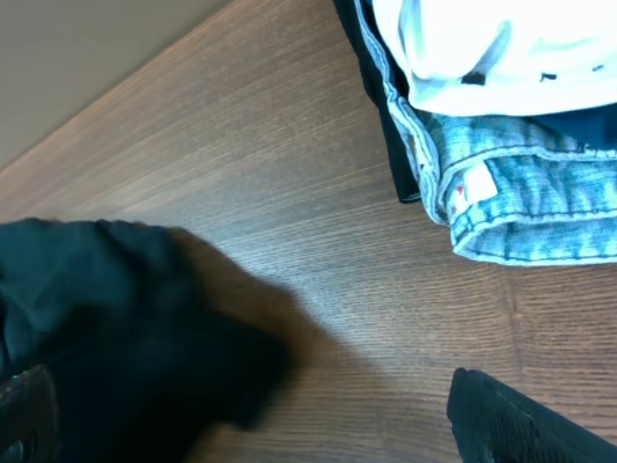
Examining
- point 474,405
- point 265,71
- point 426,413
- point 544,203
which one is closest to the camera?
point 474,405

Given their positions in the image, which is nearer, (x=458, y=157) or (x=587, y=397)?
(x=458, y=157)

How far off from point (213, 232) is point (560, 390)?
25.4cm

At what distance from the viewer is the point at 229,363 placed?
0.997 feet

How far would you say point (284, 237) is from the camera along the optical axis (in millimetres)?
317

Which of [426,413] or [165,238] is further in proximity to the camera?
[165,238]

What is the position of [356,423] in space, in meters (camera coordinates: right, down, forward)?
(0.027, 0.112, 0.262)

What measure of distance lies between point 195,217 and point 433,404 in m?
0.235

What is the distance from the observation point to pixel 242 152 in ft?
1.170

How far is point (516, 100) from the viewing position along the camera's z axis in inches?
6.16

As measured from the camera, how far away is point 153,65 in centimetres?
45.6

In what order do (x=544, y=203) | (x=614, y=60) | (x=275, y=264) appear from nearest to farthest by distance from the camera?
(x=614, y=60) → (x=544, y=203) → (x=275, y=264)

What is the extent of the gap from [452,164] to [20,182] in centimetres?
63.7

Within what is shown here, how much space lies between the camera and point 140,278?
14.31 inches

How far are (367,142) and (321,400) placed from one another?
16.7 cm

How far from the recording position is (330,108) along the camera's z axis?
31.6cm

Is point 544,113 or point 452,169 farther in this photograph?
point 452,169

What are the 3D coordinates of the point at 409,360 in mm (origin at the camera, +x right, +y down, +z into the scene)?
(55, 72, 252)

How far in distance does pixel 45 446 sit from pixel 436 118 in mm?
172

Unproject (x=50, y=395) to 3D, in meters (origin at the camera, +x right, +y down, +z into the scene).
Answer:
(-0.054, 0.034, 0.086)

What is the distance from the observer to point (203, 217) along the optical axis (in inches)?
14.50

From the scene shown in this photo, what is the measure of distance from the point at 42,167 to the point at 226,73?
347 mm

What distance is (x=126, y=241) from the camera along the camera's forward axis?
1.281 feet
